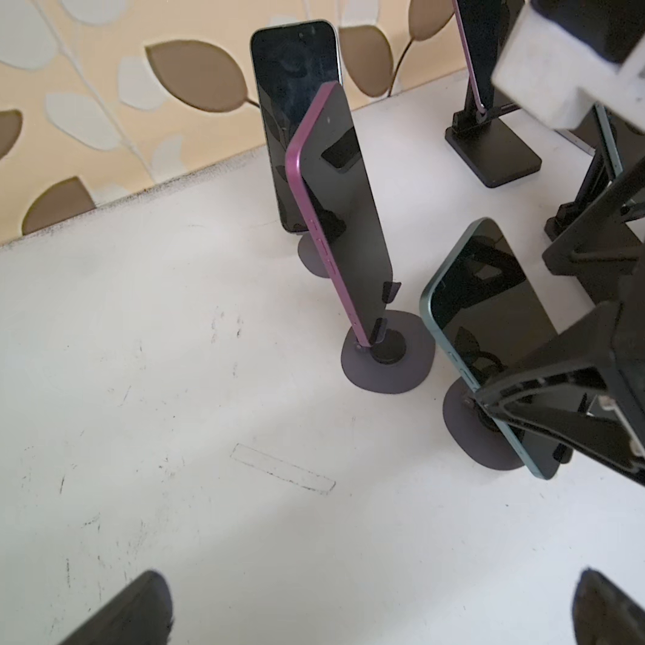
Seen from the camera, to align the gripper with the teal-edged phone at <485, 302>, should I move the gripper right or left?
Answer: Right
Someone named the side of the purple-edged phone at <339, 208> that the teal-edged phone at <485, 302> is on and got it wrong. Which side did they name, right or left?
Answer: Left
